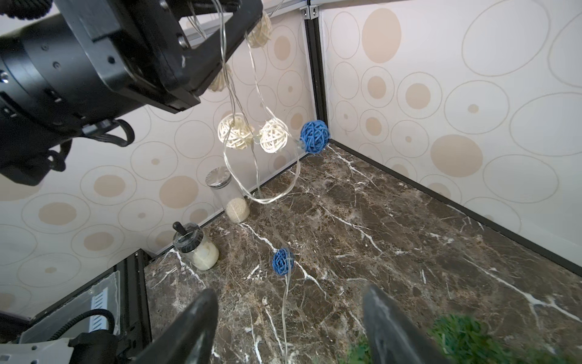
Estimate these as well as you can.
Question: Relative to where the hand is now, is the blue ball near (x=283, y=255) left or right?
Answer: left

Question: Would moving the gripper 0.39 metres in its pointing direction leave it still before the blue ball near (x=283, y=255)? Yes or no?
Answer: no

